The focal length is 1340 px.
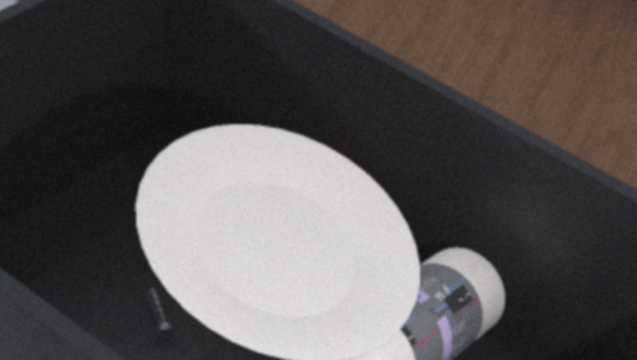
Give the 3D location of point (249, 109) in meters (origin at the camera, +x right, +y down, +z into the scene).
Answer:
(-0.064, -0.065, 1.243)

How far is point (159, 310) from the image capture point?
3.765 ft

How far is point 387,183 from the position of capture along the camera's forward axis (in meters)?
1.168

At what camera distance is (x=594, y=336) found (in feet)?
3.584

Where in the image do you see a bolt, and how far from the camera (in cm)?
(162, 325), 112.9 cm

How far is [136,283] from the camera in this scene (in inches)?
46.61

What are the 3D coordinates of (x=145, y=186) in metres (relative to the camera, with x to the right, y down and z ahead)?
(-0.125, 0.005, 0.968)

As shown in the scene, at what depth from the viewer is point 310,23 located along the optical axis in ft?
3.728

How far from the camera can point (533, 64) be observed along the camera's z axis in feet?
8.659

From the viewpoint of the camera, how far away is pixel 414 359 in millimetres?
976

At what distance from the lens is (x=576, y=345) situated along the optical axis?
1.111 metres

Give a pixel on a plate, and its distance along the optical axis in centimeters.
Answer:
(277,243), 99.6 centimeters

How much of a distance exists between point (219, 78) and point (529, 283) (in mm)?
352
